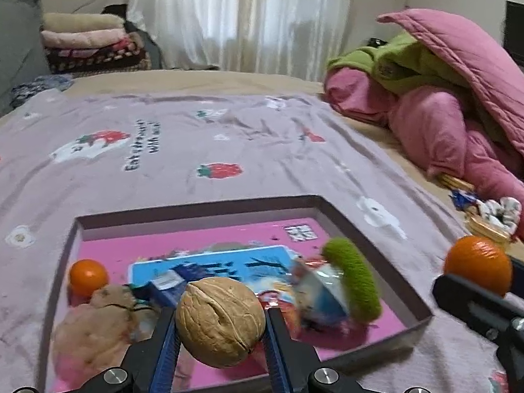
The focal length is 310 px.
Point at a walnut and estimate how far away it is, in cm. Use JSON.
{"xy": [221, 323], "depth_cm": 10.2}
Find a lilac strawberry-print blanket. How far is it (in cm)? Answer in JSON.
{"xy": [179, 151], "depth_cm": 55.1}
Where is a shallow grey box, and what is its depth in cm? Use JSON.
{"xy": [407, 301], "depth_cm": 24.5}
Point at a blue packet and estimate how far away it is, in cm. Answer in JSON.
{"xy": [169, 288], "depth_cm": 24.5}
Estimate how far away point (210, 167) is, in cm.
51.0
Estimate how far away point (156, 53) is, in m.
2.199
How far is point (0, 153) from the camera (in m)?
0.516
